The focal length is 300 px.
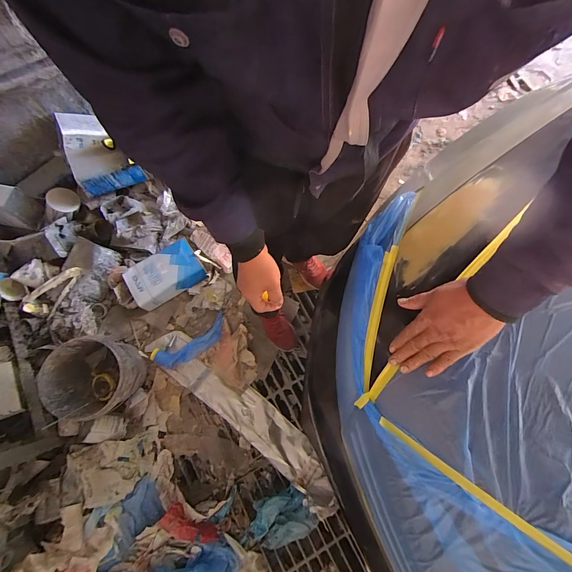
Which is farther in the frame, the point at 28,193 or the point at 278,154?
the point at 28,193

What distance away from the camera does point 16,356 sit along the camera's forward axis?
106.2cm

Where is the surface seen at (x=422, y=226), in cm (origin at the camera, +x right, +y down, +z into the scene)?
(26.8, -11.7, 57.9)

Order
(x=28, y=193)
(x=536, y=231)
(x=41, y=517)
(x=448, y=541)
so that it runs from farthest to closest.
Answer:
1. (x=28, y=193)
2. (x=41, y=517)
3. (x=448, y=541)
4. (x=536, y=231)

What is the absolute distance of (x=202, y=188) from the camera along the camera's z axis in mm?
403

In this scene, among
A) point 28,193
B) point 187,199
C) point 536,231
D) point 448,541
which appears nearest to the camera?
point 536,231

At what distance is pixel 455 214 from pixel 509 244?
206 millimetres

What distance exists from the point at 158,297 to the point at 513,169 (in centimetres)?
114.6

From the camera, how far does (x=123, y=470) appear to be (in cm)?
106.2

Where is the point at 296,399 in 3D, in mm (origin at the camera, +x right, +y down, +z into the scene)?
(44, 465, 1210)

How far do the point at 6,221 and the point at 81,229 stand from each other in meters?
0.227

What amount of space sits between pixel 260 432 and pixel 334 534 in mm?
444

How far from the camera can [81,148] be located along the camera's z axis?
3.664ft

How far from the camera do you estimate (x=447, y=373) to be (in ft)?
1.602

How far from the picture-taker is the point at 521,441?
1.443ft

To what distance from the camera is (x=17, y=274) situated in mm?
1053

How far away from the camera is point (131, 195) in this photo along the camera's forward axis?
122.8 cm

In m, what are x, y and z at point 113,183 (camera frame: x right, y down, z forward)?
(-0.681, -0.404, 1.165)

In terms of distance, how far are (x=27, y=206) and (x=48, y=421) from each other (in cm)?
80.7

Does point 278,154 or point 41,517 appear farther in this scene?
point 41,517

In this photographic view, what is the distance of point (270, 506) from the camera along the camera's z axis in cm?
104.4

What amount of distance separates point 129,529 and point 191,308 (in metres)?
0.816

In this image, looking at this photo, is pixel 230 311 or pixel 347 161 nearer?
pixel 347 161
